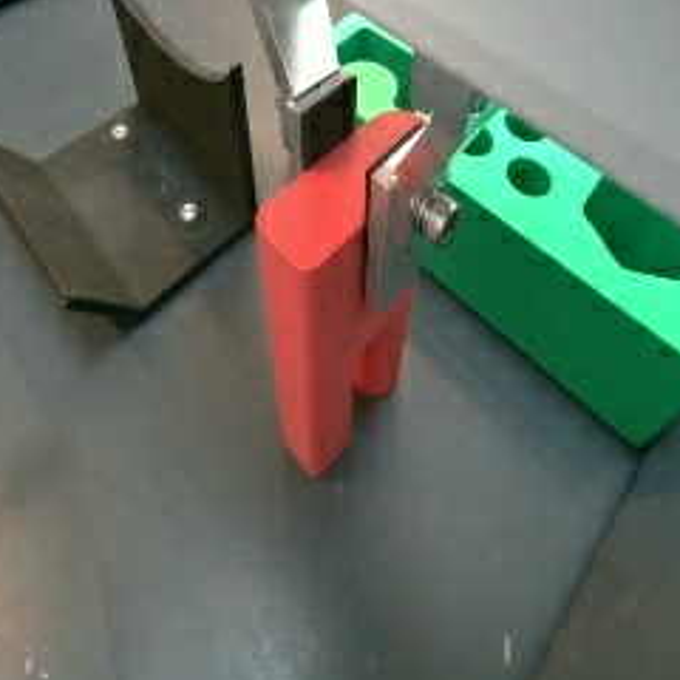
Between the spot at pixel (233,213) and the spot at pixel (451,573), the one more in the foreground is the spot at pixel (451,573).
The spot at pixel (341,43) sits 257mm from the camera.
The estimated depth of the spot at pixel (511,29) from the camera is 66mm.
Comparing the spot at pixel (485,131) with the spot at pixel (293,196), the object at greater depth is the spot at pixel (485,131).
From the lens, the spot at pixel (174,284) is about 230mm away.
